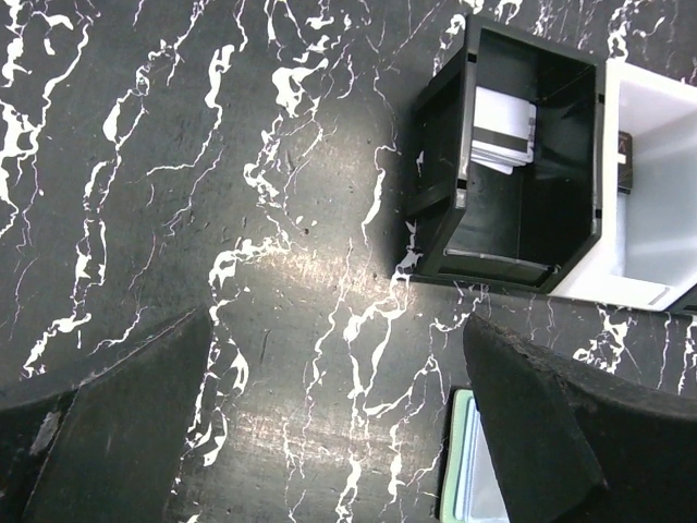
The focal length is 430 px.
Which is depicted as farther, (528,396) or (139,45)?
(139,45)

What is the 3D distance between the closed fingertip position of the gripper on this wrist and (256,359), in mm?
175

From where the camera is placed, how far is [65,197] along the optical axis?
282 millimetres

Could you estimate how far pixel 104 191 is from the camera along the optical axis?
0.289 metres

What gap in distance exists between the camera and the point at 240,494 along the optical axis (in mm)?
295

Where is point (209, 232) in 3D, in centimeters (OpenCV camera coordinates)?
(-9.4, -2.3, 30.5)

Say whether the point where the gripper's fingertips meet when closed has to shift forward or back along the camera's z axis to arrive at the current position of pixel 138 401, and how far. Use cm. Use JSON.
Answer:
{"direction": "back", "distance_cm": 5.3}

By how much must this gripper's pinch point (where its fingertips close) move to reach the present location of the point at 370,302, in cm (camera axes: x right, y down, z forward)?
(2.5, 1.1, 18.4)

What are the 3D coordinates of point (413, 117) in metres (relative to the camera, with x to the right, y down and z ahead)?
(0.061, -0.124, 0.358)

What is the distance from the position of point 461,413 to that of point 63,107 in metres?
0.366

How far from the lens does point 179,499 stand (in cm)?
28.4

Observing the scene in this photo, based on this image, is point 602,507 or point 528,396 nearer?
point 602,507

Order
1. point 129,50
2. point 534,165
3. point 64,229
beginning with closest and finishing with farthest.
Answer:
point 64,229 → point 129,50 → point 534,165

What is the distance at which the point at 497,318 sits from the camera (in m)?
0.363

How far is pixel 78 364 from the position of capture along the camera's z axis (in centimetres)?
9.0

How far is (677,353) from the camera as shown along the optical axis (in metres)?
0.414

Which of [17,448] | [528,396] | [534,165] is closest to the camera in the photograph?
[17,448]

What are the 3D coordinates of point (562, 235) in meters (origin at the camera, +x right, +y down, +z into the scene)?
(0.169, -0.022, 0.324)

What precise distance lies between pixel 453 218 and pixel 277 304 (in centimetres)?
13.9

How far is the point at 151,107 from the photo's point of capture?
30.2 cm

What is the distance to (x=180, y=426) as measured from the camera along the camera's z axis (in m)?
0.122

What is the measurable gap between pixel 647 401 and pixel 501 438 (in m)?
0.048

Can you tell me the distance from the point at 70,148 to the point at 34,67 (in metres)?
0.060

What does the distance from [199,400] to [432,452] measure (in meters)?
0.184

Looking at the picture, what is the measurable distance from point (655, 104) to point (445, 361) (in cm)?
27.9

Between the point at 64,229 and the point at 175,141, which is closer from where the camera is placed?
the point at 64,229

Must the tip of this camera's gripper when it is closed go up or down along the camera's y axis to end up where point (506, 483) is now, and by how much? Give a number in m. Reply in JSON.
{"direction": "down", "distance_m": 0.037}
